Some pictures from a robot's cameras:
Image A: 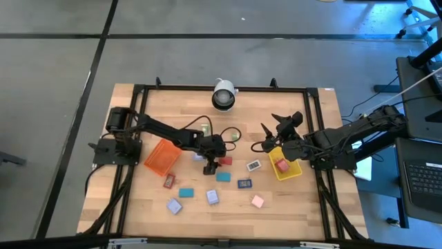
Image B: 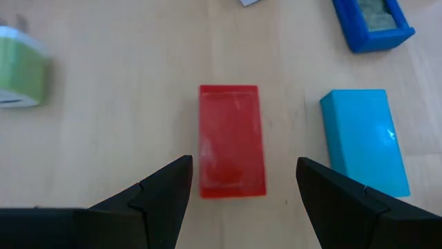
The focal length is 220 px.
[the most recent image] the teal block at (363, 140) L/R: right
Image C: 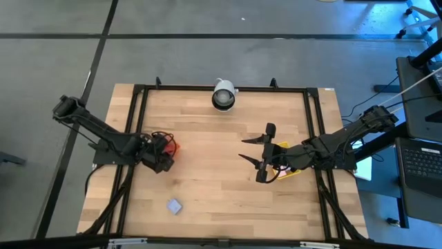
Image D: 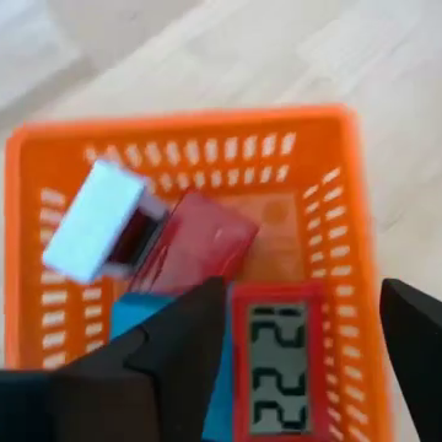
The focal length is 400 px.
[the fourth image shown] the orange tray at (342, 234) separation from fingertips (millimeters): 42
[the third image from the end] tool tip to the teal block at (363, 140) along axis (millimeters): 16
